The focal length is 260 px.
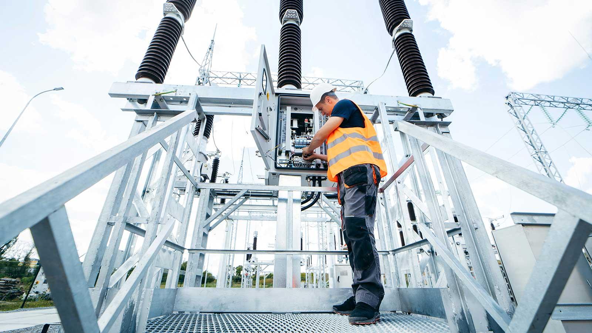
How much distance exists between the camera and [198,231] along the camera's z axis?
12.9 feet

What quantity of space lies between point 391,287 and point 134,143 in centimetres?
270

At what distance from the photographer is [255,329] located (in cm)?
181

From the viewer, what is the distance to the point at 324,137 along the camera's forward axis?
8.51 ft

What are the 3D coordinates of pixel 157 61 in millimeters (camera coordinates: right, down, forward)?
(-2201, -1672, 4145)

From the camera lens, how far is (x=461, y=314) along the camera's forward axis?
5.30ft

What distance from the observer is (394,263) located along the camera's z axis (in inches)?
116

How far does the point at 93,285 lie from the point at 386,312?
97.8 inches

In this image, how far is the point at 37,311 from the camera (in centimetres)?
884

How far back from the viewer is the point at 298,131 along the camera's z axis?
15.3 ft

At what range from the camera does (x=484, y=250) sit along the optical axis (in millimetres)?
2053

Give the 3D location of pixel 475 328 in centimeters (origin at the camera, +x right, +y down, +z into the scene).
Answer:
(109, 98, 158)

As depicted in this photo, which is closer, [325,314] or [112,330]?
[112,330]

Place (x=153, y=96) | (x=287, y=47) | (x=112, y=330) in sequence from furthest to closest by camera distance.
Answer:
1. (x=287, y=47)
2. (x=153, y=96)
3. (x=112, y=330)

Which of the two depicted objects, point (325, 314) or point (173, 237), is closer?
point (325, 314)

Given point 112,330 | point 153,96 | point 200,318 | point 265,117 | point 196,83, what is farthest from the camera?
point 196,83

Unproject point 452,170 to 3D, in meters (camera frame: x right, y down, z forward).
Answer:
(1.55, 0.04, 2.59)

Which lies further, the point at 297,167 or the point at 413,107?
the point at 297,167

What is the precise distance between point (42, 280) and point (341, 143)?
14.9 m

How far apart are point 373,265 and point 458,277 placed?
0.69 m

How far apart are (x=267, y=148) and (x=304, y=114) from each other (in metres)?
1.07

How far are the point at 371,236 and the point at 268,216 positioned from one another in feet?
29.4

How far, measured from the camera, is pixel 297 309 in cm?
245
